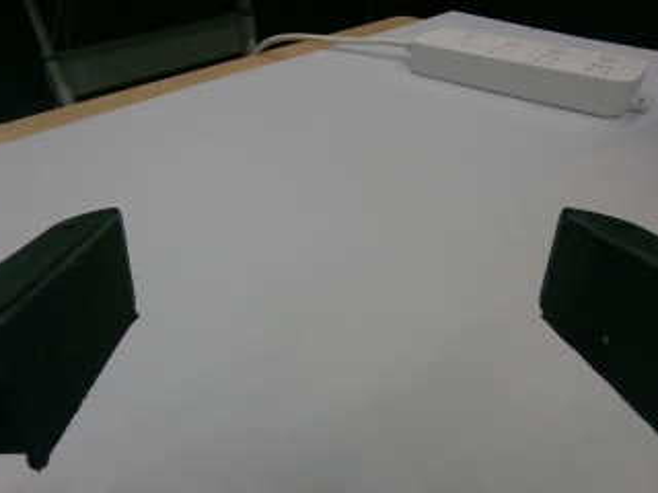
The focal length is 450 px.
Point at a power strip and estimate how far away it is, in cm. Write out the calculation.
Position in the image: (587, 81)
Edge pixels: (413, 54), (638, 90)
Apparent size = sqrt((638 - 413)^2 + (90 - 54)^2) = 228 px
True size: about 20.1 cm
Distance = focal length * true size / apparent size = 450 * 20.1 / 228 = 39.7 cm
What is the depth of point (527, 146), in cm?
34.6
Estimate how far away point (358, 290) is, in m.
0.236
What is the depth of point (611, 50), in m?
0.516
